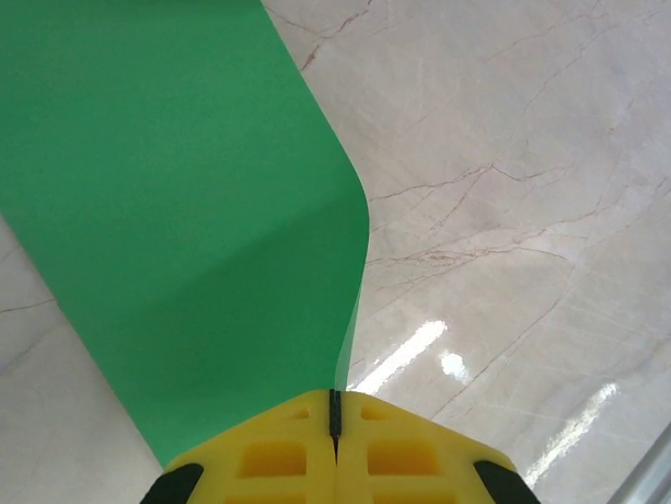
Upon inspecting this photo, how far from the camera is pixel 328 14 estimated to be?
0.544 ft

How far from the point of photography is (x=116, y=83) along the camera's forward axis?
13.7 cm

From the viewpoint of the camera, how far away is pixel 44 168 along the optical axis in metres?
0.128

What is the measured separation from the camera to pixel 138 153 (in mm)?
138

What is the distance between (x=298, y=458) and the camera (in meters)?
0.070

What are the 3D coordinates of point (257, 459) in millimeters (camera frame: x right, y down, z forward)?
(-13, 34, 70)

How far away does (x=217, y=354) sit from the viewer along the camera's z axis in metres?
0.143

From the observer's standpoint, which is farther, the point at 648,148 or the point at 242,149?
the point at 648,148

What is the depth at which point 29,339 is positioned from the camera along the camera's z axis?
0.126m

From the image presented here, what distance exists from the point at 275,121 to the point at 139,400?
10.5 centimetres

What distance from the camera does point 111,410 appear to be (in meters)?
0.132

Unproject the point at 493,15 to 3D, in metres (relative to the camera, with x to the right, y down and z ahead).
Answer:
(0.072, -0.107, 0.194)

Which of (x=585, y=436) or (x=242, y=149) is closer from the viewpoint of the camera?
(x=242, y=149)

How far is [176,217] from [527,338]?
0.153 metres

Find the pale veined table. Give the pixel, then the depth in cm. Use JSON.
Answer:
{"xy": [515, 208], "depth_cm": 19.1}

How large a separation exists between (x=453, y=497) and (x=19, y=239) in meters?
0.135

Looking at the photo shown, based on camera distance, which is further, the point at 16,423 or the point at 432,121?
the point at 432,121

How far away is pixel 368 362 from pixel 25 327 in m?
0.113
